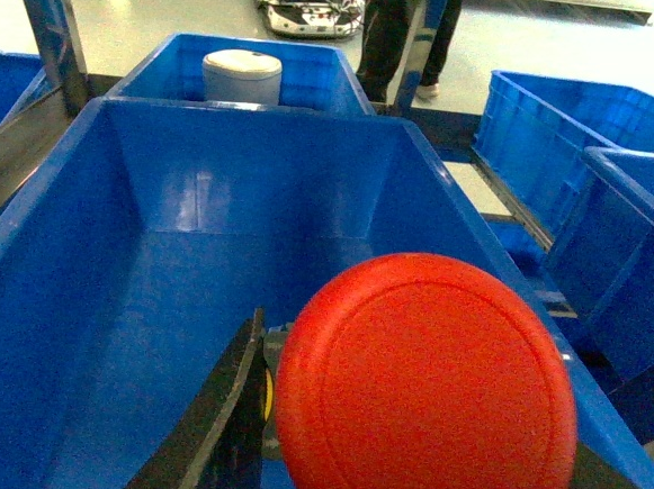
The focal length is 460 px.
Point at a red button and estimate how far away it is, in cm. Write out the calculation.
Position in the image: (426, 377)
Edges: (277, 373), (567, 373)
Size in pixels = 567 − 277 = 290 px
Actual size ≈ 4.0 cm
Distance from the camera = focal length × actual size ÷ size in pixels = 460 × 4.0 ÷ 290 = 6.3 cm
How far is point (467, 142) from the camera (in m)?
1.000
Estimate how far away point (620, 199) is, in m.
0.497
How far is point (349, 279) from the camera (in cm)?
6.6
